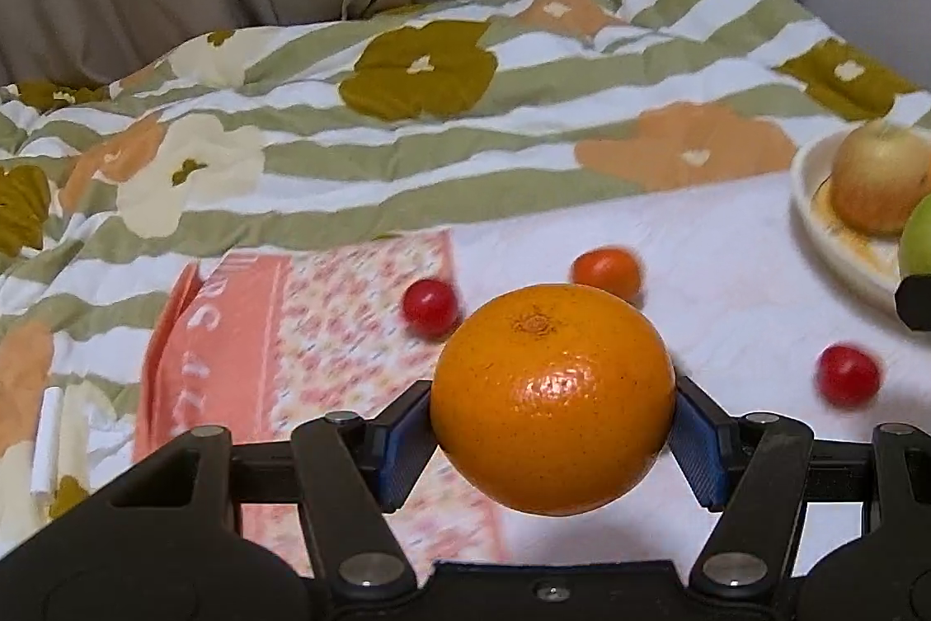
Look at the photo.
<question>If the small red fruit located at column 849, row 378 is tapped gently on its left side as the camera sees it, so it shifts a bit, are the smaller orange fruit located at column 611, row 270 and the small red fruit located at column 849, row 378 closer together or further apart afterwards?
Options: closer together | further apart</question>
<answer>further apart</answer>
<question>If the big orange located at column 552, row 392 drifted to the left in the image, would it gain clearance from the small red fruit located at column 849, row 378?
Options: no | yes</question>
<answer>yes</answer>
